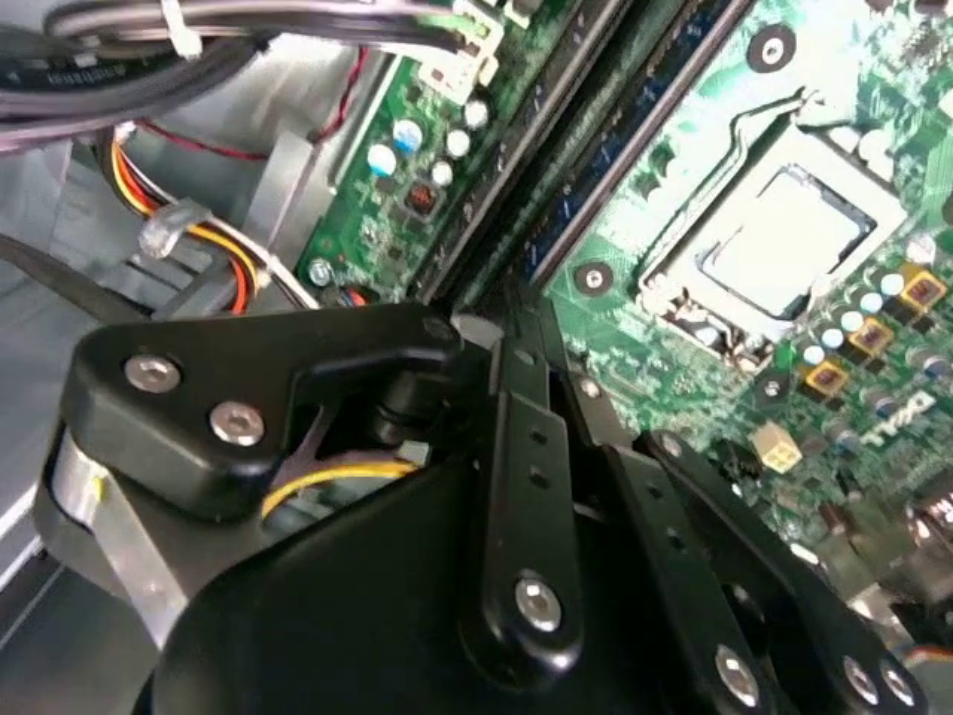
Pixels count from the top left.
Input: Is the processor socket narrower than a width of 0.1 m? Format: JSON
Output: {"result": true}
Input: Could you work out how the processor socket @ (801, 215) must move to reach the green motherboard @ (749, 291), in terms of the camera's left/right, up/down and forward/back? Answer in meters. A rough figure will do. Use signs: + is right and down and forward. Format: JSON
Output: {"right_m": -0.01, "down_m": 0.02, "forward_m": 0.01}
